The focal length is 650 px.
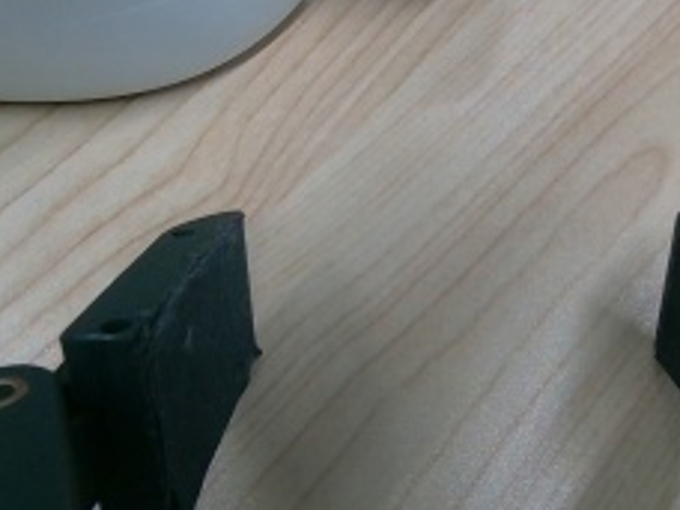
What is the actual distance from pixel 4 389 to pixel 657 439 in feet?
0.287

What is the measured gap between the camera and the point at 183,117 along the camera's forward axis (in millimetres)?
130

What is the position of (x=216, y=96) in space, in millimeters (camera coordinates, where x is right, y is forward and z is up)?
(-24, 132, 31)

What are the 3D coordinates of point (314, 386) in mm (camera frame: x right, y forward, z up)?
(-4, 103, -21)

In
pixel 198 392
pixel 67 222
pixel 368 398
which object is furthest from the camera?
pixel 67 222

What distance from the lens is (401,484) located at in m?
0.094

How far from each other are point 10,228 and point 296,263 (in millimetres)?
52

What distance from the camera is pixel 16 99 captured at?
0.430ft

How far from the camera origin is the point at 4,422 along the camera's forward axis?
65 millimetres

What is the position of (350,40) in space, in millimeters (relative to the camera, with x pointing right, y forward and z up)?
(3, 136, 44)

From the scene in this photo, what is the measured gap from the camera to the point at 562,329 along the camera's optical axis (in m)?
0.103

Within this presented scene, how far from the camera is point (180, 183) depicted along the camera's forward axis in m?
0.123

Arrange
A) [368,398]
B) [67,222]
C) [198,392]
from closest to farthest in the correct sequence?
[198,392] < [368,398] < [67,222]

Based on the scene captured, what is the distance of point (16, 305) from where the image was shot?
115mm

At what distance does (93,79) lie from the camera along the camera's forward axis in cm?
12.5

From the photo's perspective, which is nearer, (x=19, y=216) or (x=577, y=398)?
(x=577, y=398)

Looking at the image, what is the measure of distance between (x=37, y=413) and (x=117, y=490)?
1.3cm

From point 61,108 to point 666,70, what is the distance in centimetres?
12.1

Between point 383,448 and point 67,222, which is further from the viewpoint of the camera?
point 67,222

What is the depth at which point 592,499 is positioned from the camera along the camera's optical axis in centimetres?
9.0

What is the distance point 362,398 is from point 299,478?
15mm

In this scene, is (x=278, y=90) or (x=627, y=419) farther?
(x=278, y=90)
